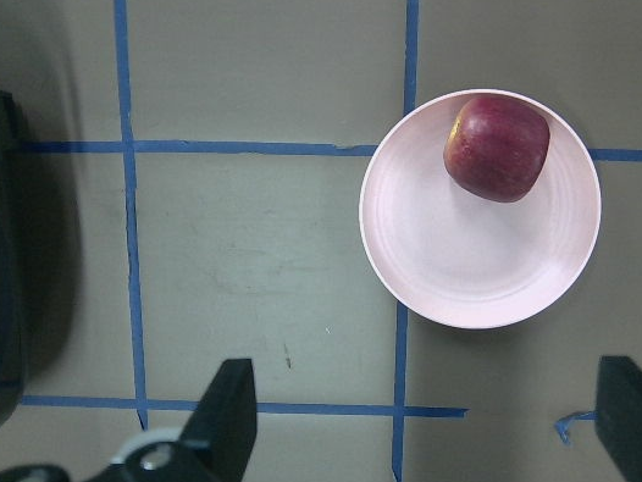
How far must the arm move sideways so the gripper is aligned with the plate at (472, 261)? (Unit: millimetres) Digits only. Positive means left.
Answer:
-58
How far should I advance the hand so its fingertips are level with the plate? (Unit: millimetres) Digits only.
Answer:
333
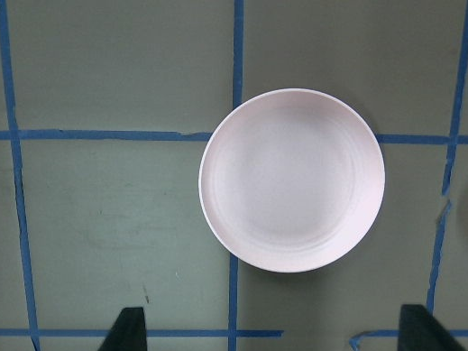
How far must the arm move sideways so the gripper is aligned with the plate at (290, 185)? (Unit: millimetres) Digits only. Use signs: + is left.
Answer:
-37
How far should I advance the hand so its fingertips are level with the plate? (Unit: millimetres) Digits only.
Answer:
318
